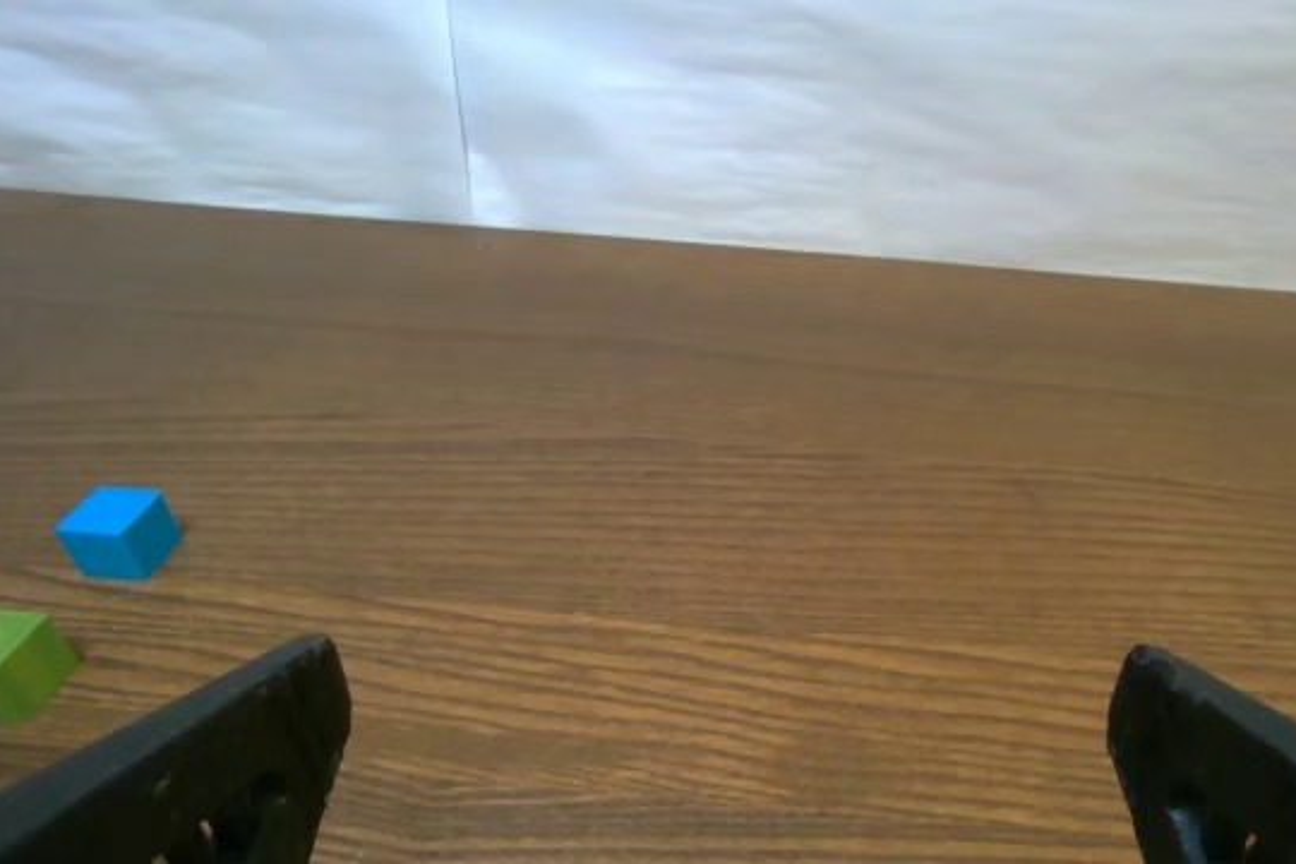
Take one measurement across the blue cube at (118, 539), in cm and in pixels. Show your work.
Physical size ≈ 3.6 cm
Edge pixels: (118, 488), (118, 577)
Size in the image = 577 - 488 = 89 px
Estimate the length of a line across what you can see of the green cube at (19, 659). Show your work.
Physical size ≈ 3.7 cm
Edge pixels: (19, 610), (19, 721)
Size in the image = 721 - 610 = 111 px
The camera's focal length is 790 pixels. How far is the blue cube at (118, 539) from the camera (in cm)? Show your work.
Depth = focal length × physical size / size in the image = 790 × 3.6 / 89 = 32.0 cm
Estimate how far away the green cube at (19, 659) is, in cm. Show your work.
Depth = focal length × physical size / size in the image = 790 × 3.7 / 111 = 26.3 cm
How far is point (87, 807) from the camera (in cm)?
6.2
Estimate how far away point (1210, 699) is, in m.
0.080
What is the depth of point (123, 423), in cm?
39.8
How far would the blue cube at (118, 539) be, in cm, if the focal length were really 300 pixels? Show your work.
Depth = focal length × physical size / size in the image = 300 × 3.6 / 89 = 12.1 cm
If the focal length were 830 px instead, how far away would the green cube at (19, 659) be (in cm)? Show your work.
Depth = focal length × physical size / size in the image = 830 × 3.7 / 111 = 27.7 cm
